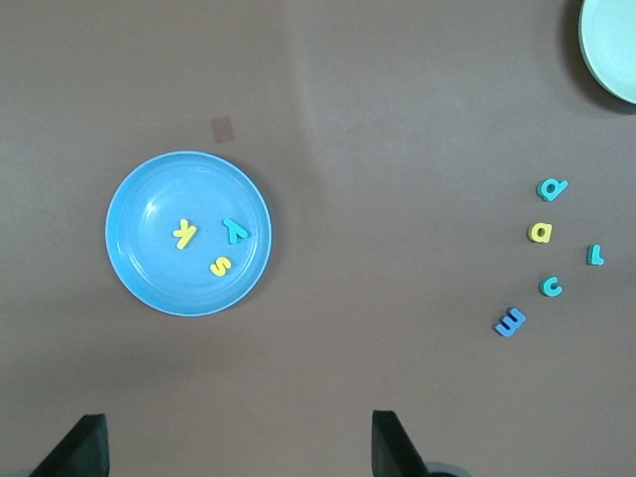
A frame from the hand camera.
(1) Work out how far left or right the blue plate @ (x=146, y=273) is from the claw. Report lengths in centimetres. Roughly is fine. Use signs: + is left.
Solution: +14
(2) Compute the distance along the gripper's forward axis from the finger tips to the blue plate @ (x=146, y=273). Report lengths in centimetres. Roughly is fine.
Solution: 39
